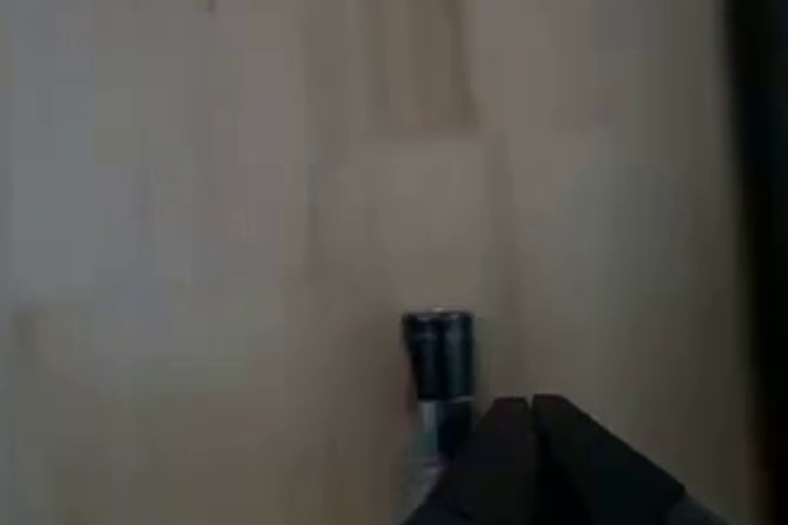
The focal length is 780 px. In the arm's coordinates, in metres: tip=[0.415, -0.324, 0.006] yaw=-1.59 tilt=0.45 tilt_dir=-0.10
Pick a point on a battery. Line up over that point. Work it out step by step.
Battery: pixel (435, 414)
Where the gripper would land: (513, 421)
Gap right in the image ≈ -0.011 m
Gap up in the image ≈ 0.002 m
Image right, in the arm's axes = (cos(yaw), sin(yaw)) = (cos(-1.59), sin(-1.59)) = (-0.019, -1.000)
Image up, in the arm's axes = (-sin(yaw), cos(yaw)) = (1.000, -0.019)
Move = gap right × image right + gap up × image up = -0.011 × (-0.019, -1.000) + 0.002 × (1.000, -0.019) = (0.002, 0.011) m
Target = tip + move = (0.415, -0.324) + (0.002, 0.011) = (0.417, -0.313) m
Length of the move = √(0.002² + 0.011²) = 0.011 m
Lined up to begin with (within 0.02 m)? 0.011 < 0.02, so yes
